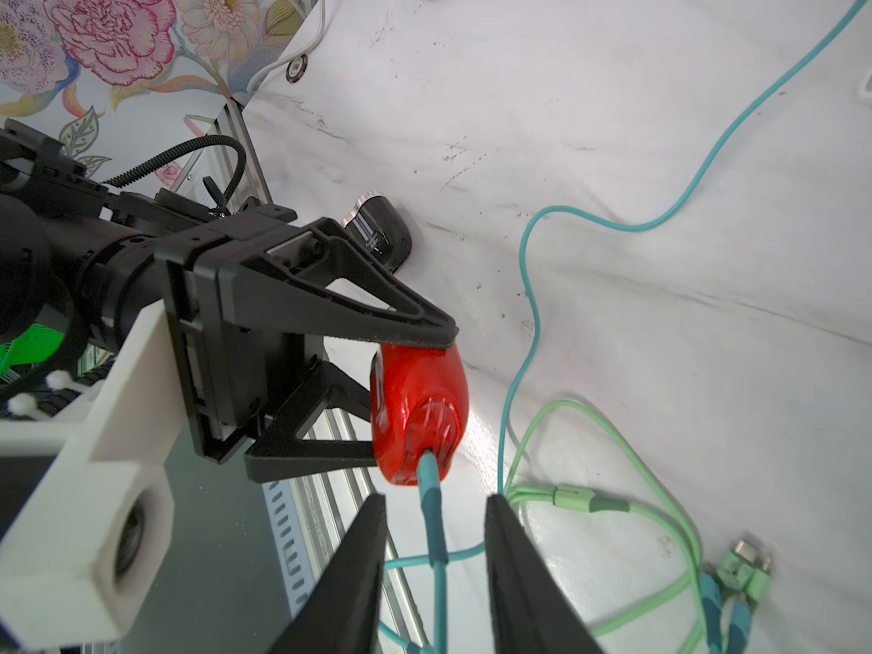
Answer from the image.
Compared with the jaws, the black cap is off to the left.
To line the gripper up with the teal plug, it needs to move 3mm left.
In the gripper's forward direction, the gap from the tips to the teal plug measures 21mm.
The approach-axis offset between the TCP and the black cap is 248mm.
